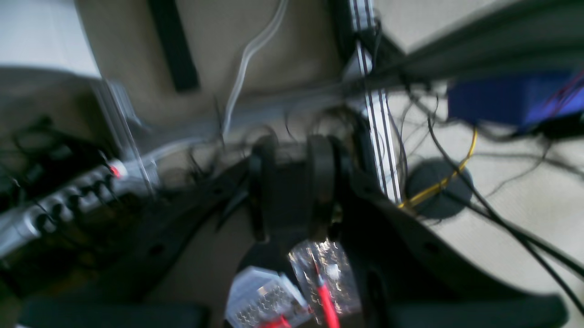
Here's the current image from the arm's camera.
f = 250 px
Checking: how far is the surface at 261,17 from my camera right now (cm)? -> The camera is 35.5 cm from the surface at 261,17.
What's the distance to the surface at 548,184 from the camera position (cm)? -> I'd estimate 84.6 cm.
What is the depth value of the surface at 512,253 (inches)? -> 35.8 in from the camera.
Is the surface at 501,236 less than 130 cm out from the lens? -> yes
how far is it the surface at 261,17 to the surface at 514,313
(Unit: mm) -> That's roughly 405 mm.
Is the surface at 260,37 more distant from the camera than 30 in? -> no
